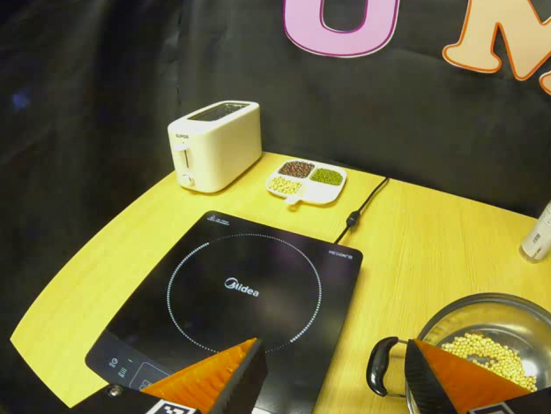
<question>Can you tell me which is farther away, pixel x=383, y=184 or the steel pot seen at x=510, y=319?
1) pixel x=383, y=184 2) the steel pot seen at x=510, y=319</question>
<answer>1</answer>
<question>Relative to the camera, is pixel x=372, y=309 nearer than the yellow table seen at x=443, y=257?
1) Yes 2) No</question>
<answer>1</answer>
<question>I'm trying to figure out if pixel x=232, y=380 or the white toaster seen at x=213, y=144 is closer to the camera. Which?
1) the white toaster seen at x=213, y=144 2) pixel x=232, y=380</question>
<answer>2</answer>
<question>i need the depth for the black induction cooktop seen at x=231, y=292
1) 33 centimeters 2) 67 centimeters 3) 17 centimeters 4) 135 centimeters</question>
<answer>1</answer>
